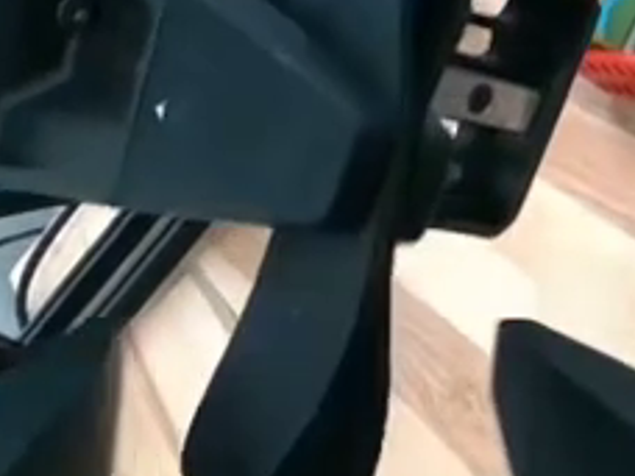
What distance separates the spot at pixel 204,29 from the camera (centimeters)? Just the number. 9.9
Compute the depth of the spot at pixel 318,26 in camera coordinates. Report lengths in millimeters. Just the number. 99
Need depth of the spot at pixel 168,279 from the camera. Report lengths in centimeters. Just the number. 65.2
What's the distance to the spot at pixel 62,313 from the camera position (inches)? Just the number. 26.9
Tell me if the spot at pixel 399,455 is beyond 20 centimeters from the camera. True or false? true
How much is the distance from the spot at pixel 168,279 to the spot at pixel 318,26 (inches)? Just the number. 22.3
